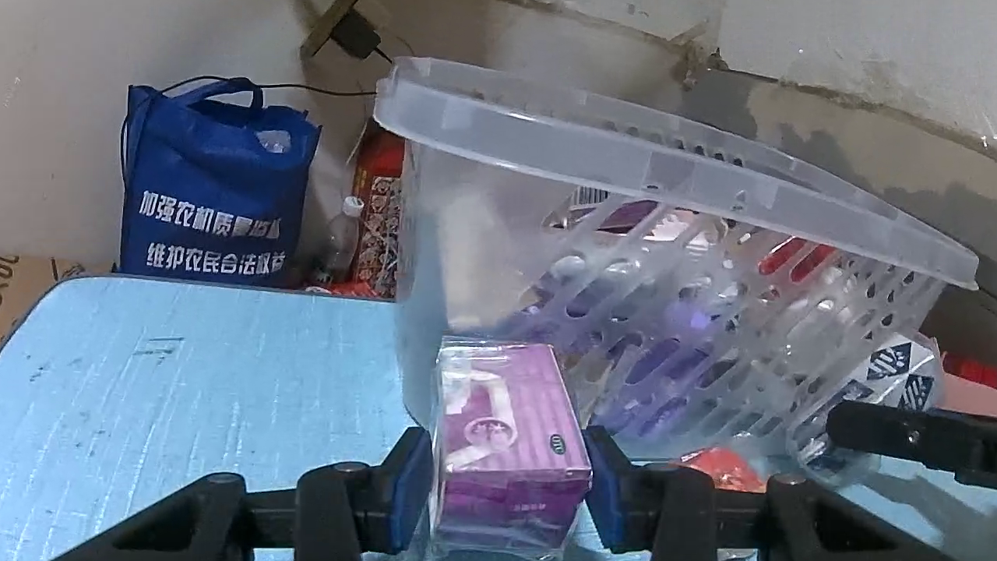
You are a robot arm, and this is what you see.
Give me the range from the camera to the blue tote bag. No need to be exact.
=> Approximately 25 inches.
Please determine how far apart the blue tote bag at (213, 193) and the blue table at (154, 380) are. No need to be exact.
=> Approximately 20 inches.
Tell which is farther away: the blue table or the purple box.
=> The blue table.
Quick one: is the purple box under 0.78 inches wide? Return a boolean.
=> False
